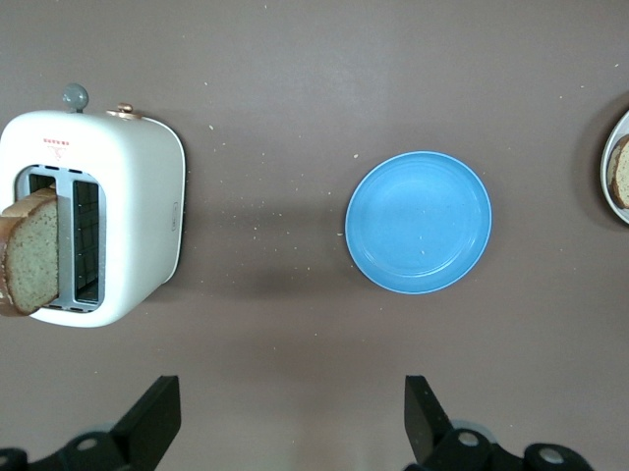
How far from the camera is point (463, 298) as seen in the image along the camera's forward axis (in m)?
0.568

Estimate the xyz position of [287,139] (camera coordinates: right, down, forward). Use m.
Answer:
(-0.040, -0.134, 0.510)

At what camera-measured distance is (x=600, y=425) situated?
0.626 m

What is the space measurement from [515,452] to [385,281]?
39.7 centimetres

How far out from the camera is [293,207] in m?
0.534

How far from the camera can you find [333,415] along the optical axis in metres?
0.623

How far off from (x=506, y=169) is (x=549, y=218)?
3.88 inches

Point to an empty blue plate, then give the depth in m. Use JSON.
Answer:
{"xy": [419, 222], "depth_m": 0.532}

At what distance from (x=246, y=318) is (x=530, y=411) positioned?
0.488 m

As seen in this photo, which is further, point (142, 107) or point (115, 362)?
point (115, 362)

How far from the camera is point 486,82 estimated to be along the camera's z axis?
49.1 centimetres

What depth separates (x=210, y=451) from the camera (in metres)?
0.644

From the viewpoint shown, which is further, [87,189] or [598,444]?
[598,444]

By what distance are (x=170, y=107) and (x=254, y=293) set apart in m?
0.282

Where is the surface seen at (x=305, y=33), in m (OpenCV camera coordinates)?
(-0.016, -0.260, 0.477)

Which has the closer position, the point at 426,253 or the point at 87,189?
the point at 87,189

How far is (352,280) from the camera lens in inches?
22.11

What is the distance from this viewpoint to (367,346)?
0.590 m

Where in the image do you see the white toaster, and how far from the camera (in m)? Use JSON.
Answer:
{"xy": [133, 212], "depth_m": 0.383}
